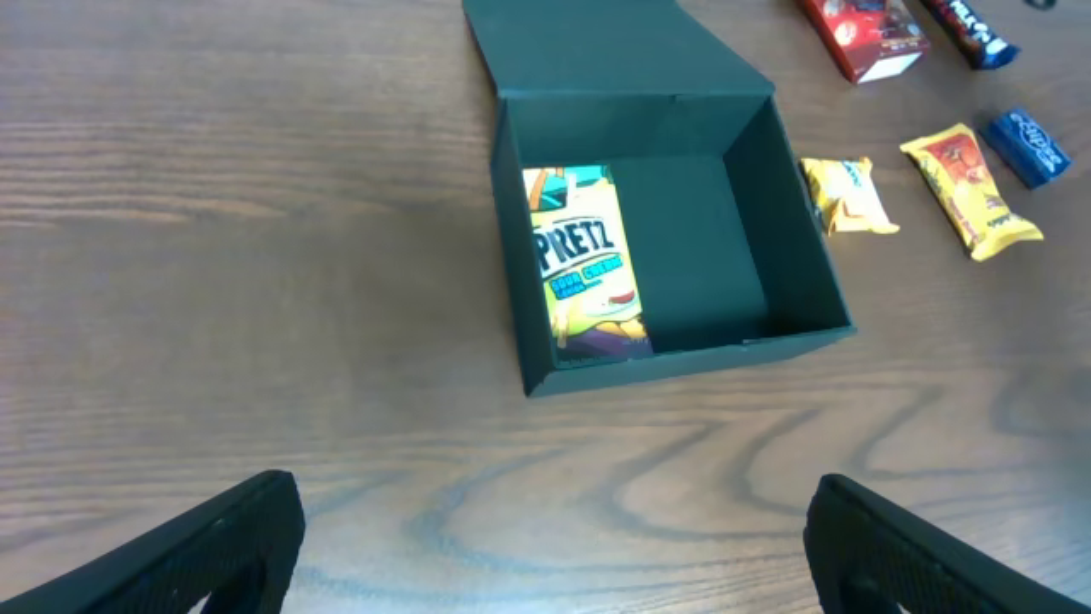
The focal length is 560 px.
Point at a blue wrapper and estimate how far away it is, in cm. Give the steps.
Position in the image: (1028, 145)
Opposite edges: (995, 118), (1055, 178)
Size in the image = sqrt((1055 - 995)**2 + (178 - 118)**2) = 85 px
Physical size ~ 7.6 cm
Depth = focal length * physical size / size in the image = 560 * 7.6 / 85 = 50.1 cm
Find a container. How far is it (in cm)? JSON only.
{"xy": [733, 203], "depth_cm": 45.1}
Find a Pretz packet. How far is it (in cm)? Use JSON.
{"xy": [587, 280], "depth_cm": 36.9}
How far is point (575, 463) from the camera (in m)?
0.362
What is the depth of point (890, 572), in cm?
7.3
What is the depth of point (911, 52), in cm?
50.2
